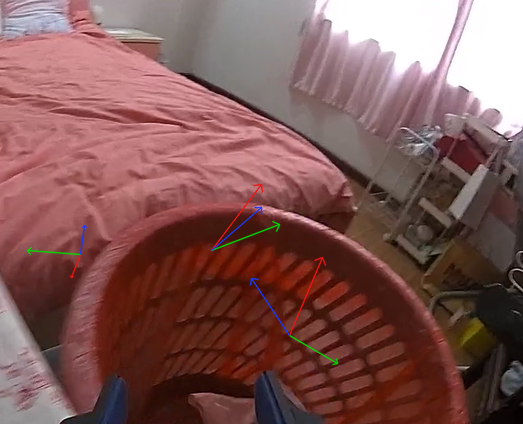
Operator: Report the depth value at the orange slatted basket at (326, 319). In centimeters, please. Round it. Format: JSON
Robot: {"estimate_cm": 35}
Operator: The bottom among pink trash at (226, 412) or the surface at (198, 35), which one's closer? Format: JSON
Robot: {"estimate": "bottom among pink trash at (226, 412)"}
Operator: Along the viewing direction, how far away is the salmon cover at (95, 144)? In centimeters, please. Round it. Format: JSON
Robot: {"estimate_cm": 83}
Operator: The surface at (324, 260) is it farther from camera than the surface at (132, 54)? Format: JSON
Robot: {"estimate": false}
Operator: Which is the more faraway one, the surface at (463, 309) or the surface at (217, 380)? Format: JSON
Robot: {"estimate": "surface at (463, 309)"}
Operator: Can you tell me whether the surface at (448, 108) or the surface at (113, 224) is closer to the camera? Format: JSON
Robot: {"estimate": "surface at (113, 224)"}
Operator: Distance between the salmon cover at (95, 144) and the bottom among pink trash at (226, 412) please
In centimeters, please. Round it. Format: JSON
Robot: {"estimate_cm": 68}
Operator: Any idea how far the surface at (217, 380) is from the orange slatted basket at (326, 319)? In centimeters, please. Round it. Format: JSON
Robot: {"estimate_cm": 16}
